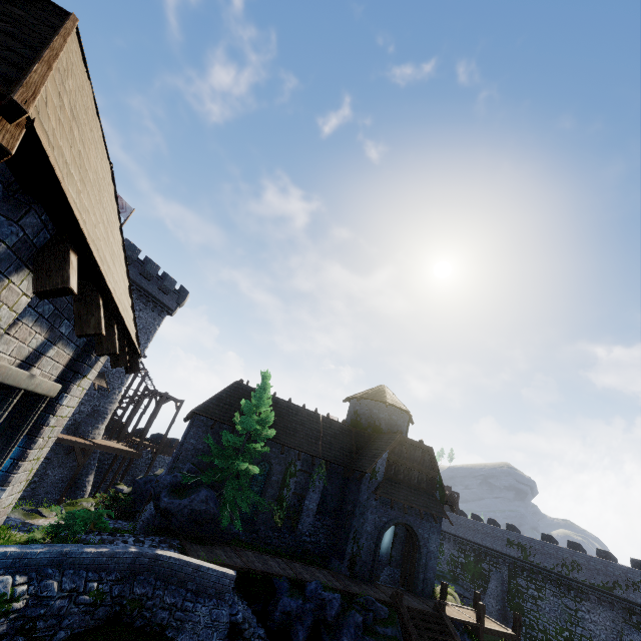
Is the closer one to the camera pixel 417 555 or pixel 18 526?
pixel 18 526

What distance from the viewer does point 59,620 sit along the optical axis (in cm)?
885

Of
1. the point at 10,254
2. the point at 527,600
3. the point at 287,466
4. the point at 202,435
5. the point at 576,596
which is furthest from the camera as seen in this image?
the point at 527,600

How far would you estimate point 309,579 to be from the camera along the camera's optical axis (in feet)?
53.5

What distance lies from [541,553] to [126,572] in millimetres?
43338

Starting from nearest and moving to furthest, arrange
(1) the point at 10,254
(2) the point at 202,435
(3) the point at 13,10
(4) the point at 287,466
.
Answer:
(1) the point at 10,254 → (3) the point at 13,10 → (2) the point at 202,435 → (4) the point at 287,466

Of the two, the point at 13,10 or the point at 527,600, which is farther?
the point at 527,600

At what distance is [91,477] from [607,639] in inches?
1909

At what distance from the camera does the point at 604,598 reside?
98.4 feet

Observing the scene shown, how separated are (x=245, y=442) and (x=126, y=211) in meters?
26.5

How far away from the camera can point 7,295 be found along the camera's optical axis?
117 inches

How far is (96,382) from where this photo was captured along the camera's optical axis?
95.1 ft

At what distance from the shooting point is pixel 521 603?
35.6 meters

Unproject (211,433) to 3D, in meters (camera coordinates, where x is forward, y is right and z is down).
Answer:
(21.20, -7.19, 7.45)

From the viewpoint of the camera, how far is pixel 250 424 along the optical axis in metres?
18.7

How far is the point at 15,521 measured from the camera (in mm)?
11844

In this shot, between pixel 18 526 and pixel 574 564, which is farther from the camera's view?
pixel 574 564

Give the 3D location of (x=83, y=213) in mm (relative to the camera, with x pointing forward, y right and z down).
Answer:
(3355, -2480, -1117)

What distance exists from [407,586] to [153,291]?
33.1 meters

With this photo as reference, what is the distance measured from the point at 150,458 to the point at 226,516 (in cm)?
2887

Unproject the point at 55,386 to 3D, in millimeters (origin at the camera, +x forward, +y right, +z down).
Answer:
(5074, -4194, 1039)

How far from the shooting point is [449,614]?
61.0ft

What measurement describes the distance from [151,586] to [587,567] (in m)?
41.1
